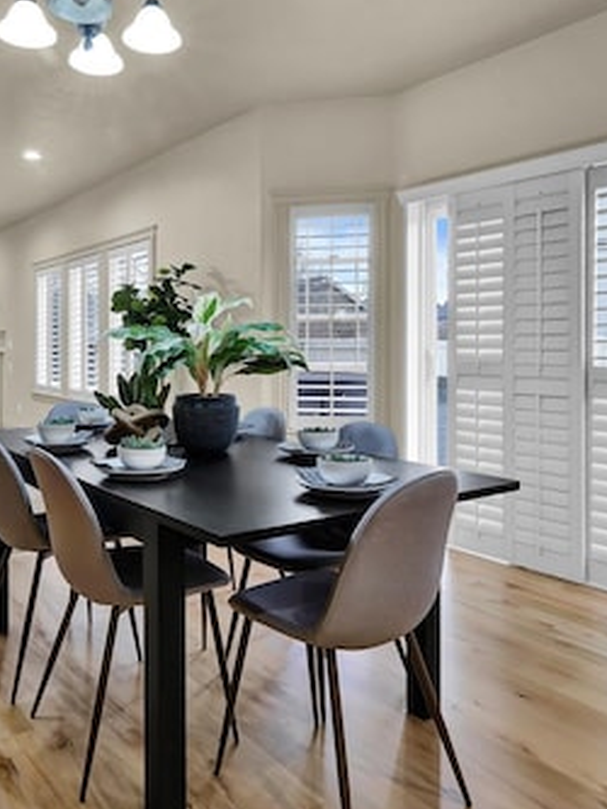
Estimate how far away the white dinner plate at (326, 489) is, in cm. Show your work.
Endpoints: (297, 481), (395, 484)
Real size ≈ 24.9 cm
Size in the image = √((395 − 297)² + (484 − 481)²) = 98 px
Focal length ≈ 730 px
Depth = focal length × real size / size in the image = 730 × 24.9 / 98 = 185.5 cm
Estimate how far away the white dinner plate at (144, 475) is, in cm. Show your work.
Endpoints: (92, 464), (186, 464)
Real size ≈ 26.7 cm
Size in the image = 186 − 92 = 94 px
Depth = focal length × real size / size in the image = 730 × 26.7 / 94 = 207.4 cm
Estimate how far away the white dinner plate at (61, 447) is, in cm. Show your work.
Endpoints: (26, 444), (89, 442)
Real size ≈ 22.0 cm
Size in the image = √((89 − 26)² + (444 − 442)²) = 63 px
Depth = focal length × real size / size in the image = 730 × 22.0 / 63 = 254.9 cm
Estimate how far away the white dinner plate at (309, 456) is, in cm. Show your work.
Endpoints: (281, 442), (350, 451)
Real size ≈ 22.7 cm
Size in the image = √((350 − 281)² + (451 − 442)²) = 70 px
Depth = focal length × real size / size in the image = 730 × 22.7 / 70 = 236.7 cm
